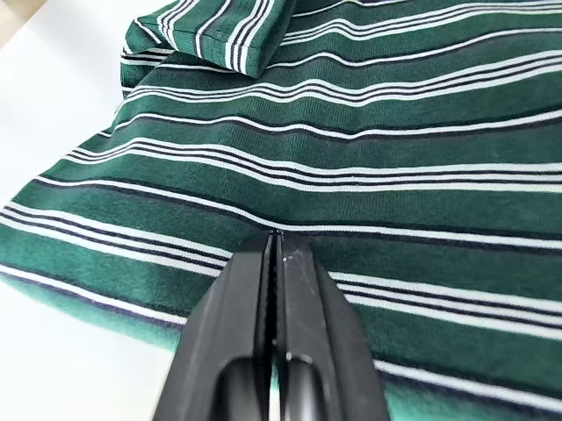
### Find the difference in distance from the camera, the spot at (x=349, y=32) versus the spot at (x=55, y=305).
46 millimetres

### What's the length of the vector from the spot at (x=349, y=32) to the spot at (x=301, y=37)?
26 millimetres

### In terms of distance to the camera, which is greater: the spot at (x=301, y=37) or the spot at (x=365, y=251)?
the spot at (x=301, y=37)

### What's the range from the camera to the spot at (x=396, y=348)?
76 millimetres

### What's the camera depth reading for the spot at (x=457, y=232)?
88 millimetres

### Next, the distance between the spot at (x=315, y=260) and the spot at (x=55, y=305).
96 millimetres

### How far is the spot at (x=457, y=232) to the spot at (x=365, y=251)?
30 millimetres

